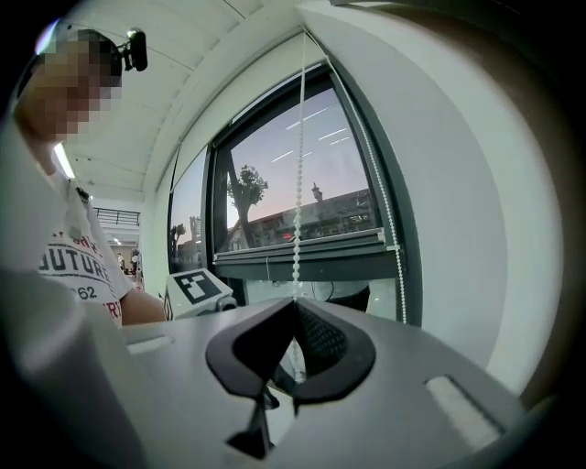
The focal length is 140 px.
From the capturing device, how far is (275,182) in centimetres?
53.6

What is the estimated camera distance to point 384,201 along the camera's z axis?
313 millimetres

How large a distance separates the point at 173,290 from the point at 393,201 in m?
0.449

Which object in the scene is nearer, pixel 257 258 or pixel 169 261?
pixel 257 258

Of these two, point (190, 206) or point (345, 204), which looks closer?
point (345, 204)

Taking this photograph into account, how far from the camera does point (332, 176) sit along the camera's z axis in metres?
0.421

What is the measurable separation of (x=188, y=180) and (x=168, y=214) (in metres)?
0.551

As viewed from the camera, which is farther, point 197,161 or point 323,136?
point 197,161

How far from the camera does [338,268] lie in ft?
1.242

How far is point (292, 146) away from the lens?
19.73 inches

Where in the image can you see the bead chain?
(298, 183)

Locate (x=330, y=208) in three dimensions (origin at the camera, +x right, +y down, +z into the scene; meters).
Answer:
(0.101, -0.073, 0.422)

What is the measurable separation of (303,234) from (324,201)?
126 mm

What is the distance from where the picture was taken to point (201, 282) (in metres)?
0.164

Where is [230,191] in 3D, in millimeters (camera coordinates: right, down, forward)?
(-358, -212, 681)

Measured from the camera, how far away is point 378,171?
31.9 centimetres

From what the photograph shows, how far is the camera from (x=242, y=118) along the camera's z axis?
62.0 cm

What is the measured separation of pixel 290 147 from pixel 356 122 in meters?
0.264
